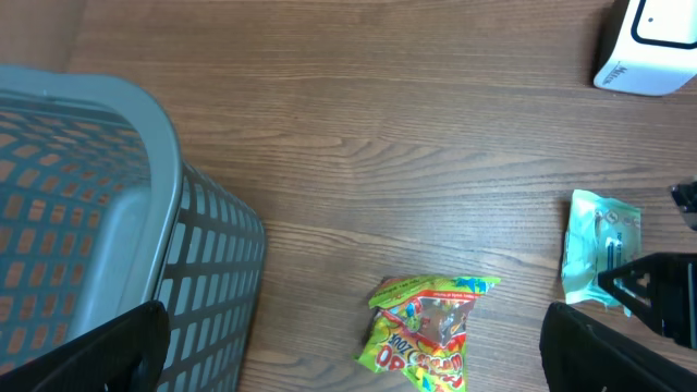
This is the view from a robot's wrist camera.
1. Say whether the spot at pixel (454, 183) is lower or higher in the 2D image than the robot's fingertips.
In the 2D image, the spot at pixel (454, 183) appears higher than the robot's fingertips.
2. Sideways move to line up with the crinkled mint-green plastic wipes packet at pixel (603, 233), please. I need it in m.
Approximately 0.285 m right.
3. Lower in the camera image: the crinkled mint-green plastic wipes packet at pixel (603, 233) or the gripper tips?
In the camera image, the gripper tips appear lower than the crinkled mint-green plastic wipes packet at pixel (603, 233).
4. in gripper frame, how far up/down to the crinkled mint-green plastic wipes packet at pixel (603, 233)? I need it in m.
It's 0.138 m down in the gripper's frame.
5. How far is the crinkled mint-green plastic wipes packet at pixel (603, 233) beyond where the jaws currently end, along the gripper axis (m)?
0.266 m in the pointing direction.
